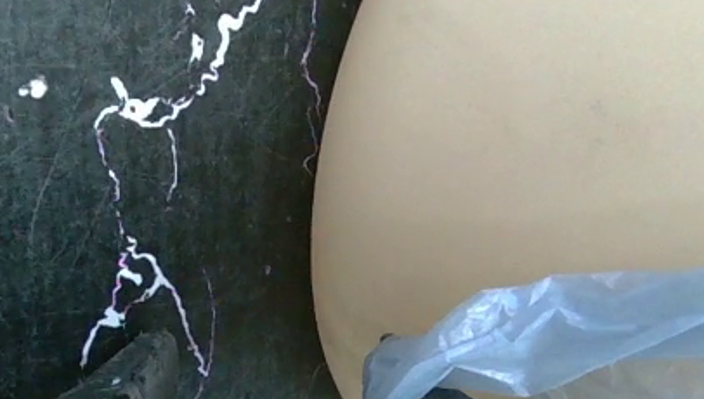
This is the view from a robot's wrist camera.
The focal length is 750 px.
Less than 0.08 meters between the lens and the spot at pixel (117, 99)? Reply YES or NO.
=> NO.
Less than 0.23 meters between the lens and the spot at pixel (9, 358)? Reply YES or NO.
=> YES.
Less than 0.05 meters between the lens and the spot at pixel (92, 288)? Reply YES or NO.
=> NO.
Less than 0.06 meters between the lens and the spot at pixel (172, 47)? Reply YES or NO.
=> NO.
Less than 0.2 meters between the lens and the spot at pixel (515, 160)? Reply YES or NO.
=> YES.
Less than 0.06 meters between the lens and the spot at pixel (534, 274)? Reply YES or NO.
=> NO.
